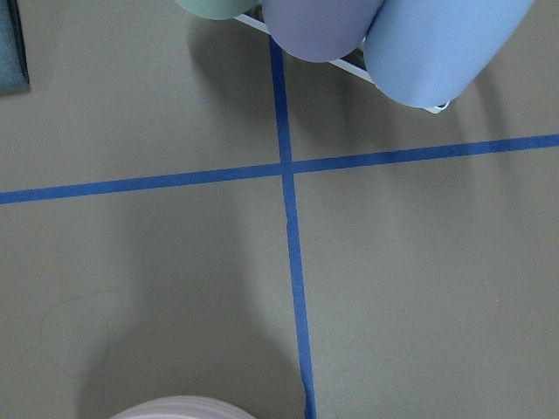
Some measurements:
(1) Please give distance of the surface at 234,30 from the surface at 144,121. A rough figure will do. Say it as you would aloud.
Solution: eleven centimetres
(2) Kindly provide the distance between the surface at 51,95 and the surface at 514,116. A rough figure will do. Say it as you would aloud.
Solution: thirty-nine centimetres
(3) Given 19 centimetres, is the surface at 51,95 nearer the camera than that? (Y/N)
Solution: N
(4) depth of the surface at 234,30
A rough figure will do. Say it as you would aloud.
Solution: thirty-four centimetres
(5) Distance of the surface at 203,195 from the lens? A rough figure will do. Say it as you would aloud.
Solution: thirty-four centimetres
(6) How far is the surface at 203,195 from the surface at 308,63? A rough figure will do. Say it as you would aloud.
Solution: fourteen centimetres
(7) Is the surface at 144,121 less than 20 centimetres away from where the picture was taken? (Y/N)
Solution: N
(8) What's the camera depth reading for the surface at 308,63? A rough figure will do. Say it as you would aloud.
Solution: thirty-four centimetres
